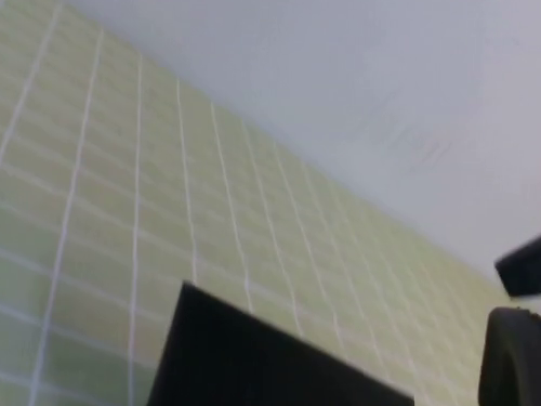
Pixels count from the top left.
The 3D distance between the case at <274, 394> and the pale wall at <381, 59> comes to 21.8 in.
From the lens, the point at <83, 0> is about 27.3 in away.
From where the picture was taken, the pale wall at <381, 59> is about 30.0 in away.
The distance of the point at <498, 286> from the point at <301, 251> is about 20.3 in.
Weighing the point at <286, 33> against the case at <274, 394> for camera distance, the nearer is the case at <274, 394>.
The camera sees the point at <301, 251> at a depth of 24.1 in.
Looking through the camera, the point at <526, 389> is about 3.2 in away.
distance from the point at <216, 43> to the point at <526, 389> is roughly 27.1 in
